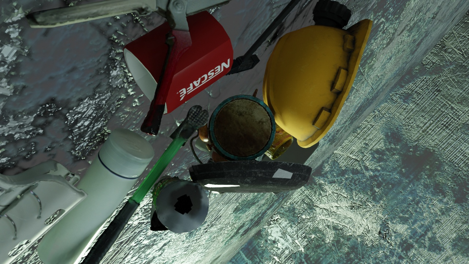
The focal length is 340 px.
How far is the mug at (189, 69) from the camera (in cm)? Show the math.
Edge pixels: (138, 86), (224, 29)
Real size across the line of sight ≈ 12.4 cm
Apparent size = √((224 - 138)² + (86 - 29)²) = 103 px
Depth = focal length · real size / apparent size = 340 · 12.4 / 103 = 40.9 cm
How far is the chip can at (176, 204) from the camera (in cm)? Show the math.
Edge pixels: (151, 204), (209, 204)
Real size across the line of sight ≈ 9.3 cm
Apparent size = 209 - 151 = 58 px
Depth = focal length · real size / apparent size = 340 · 9.3 / 58 = 54.5 cm
